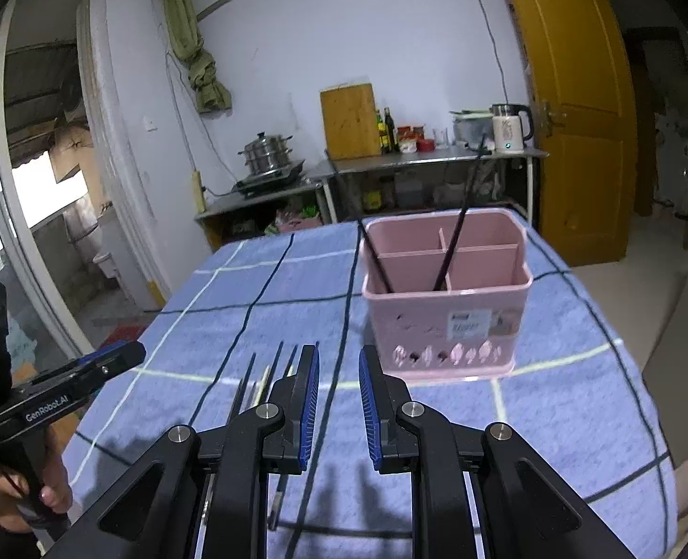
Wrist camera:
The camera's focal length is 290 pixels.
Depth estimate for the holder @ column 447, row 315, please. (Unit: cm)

About 22.8 cm

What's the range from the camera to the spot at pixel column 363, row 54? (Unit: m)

About 1.274 m

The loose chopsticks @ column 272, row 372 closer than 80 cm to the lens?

Yes

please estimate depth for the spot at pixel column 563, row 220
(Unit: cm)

About 124.6 cm

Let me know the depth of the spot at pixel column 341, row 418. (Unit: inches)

About 10.1 in

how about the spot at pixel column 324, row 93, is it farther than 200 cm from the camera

No

